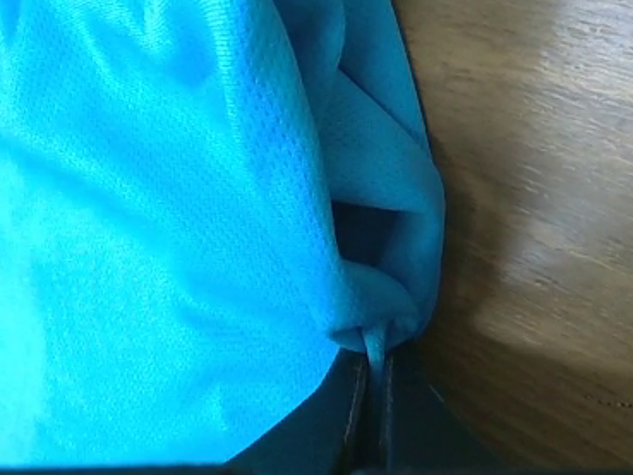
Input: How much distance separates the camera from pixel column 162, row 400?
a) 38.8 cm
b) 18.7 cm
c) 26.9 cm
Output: b)
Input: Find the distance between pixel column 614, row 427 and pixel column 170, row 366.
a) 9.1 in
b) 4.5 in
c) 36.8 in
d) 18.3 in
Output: b)
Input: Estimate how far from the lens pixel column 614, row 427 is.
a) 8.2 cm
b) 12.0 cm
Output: b)
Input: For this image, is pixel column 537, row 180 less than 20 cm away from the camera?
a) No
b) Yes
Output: b)
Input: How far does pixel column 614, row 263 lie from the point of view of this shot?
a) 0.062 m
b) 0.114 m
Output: b)
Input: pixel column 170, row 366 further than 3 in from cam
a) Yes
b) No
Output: a)
